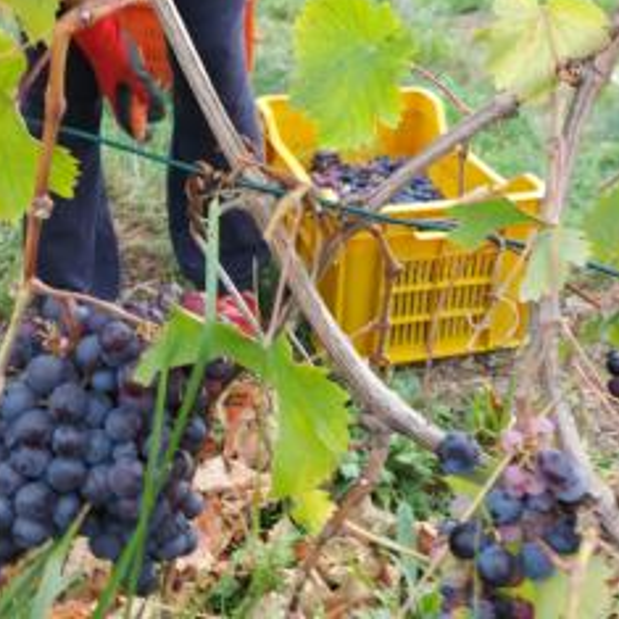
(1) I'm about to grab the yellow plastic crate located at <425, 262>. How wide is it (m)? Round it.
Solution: 0.4 m
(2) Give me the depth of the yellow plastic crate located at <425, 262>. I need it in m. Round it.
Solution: 2.9 m
